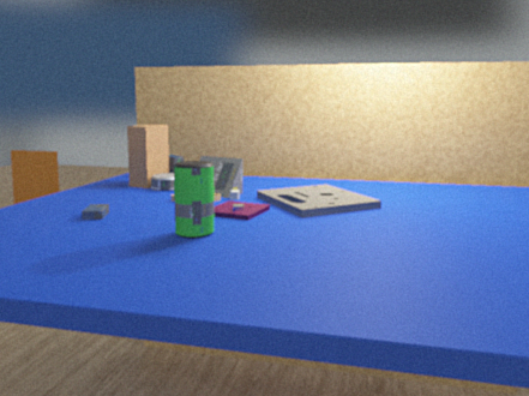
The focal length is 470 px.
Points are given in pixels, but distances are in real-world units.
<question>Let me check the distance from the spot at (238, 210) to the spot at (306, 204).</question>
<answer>approx. 13.9 cm</answer>
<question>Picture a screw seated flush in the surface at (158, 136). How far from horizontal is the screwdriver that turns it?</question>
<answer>approx. 0 deg</answer>
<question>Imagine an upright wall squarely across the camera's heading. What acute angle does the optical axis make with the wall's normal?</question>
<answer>approx. 12 deg</answer>
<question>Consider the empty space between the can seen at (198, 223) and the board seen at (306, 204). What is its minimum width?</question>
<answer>approx. 18.5 cm</answer>
